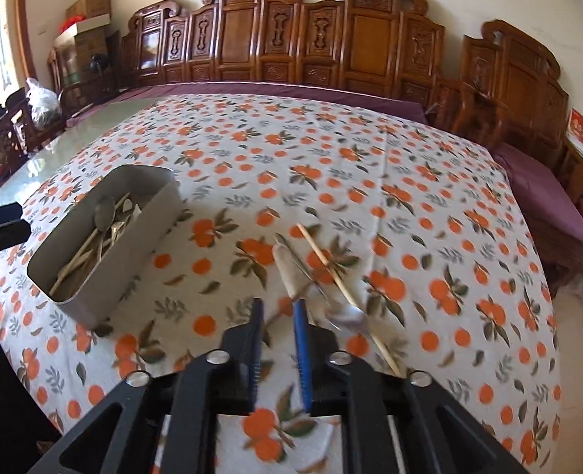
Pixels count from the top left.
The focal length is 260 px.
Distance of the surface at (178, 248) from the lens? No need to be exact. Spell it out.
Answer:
Twenty-seven centimetres.
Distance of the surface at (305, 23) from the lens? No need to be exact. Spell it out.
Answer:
Ninety-eight centimetres.
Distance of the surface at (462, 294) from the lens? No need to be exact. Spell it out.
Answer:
Twenty-four centimetres.
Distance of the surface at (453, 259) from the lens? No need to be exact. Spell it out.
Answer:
Twenty-seven centimetres.
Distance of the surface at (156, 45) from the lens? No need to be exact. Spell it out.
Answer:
One hundred twenty-three centimetres.
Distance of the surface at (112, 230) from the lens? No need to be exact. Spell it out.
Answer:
Twenty-seven centimetres.
